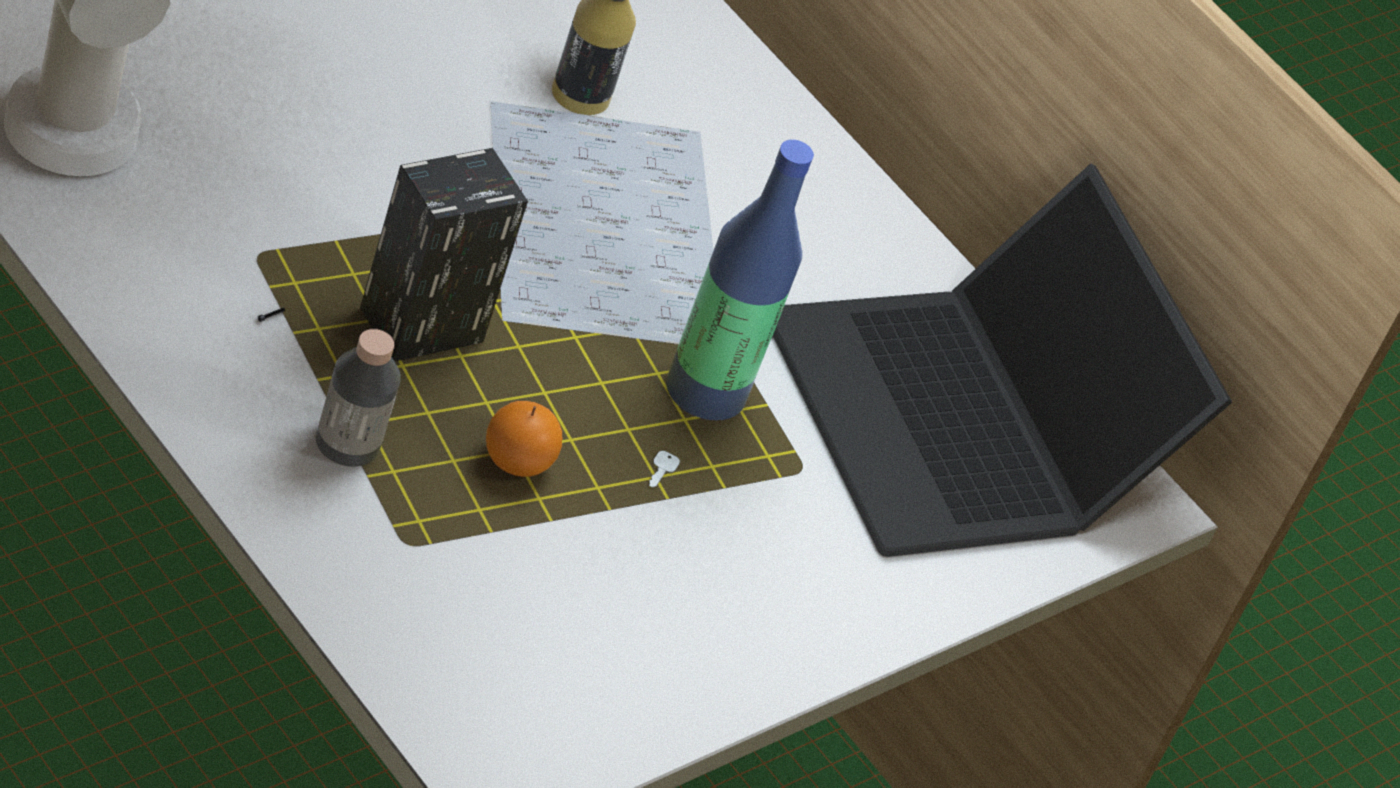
- Range to the laptop at (1006, 385)? A rough figure will do.
- 3.6 metres, roughly.
- How far off is the box at (443, 252) from whoever took this picture? A rough figure will do.
- Somewhere near 3.3 metres.
- Give me the range from the camera to the surface at (626, 204). A rough figure will do.
- Approximately 3.6 metres.
- I'd like to know the distance between the bottle at (359, 401) and the laptop at (1006, 385). A rough figure will do.
- Approximately 0.7 metres.
